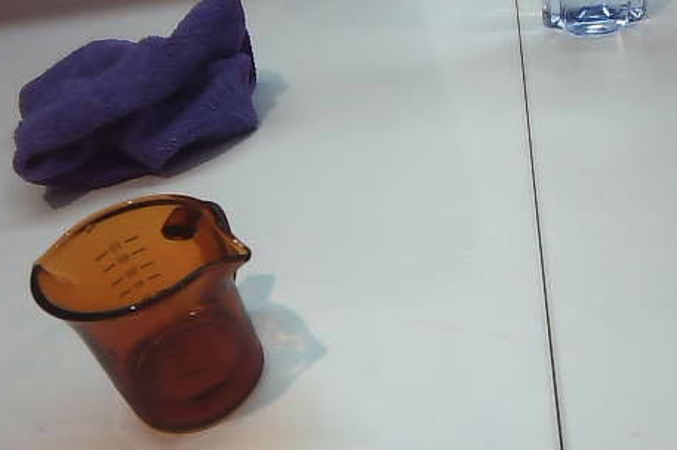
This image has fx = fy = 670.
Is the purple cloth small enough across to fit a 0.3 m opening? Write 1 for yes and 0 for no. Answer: 1
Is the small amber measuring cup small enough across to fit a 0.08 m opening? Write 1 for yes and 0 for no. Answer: 1
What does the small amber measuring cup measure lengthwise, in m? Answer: 0.081
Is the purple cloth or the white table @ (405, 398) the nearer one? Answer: white table
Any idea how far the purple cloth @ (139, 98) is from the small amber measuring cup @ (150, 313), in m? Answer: 0.193
